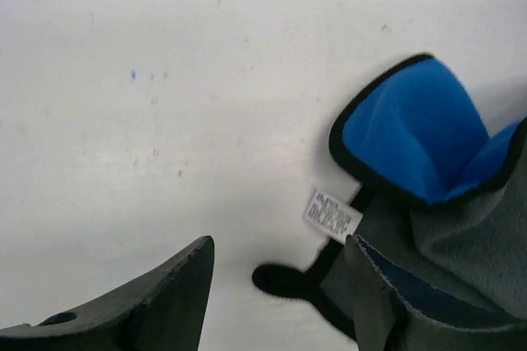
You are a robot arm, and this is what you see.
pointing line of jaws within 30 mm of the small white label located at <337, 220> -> No.
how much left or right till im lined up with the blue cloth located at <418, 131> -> Right: 74 mm.
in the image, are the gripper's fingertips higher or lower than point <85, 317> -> Higher.
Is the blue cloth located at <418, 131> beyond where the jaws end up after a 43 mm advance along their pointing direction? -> Yes.
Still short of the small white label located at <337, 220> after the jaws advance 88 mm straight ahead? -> No.
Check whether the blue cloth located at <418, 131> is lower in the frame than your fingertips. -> No.
